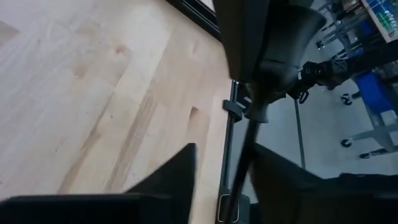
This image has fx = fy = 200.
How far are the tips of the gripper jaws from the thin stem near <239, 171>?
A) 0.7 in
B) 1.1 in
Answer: A) 0.7 in
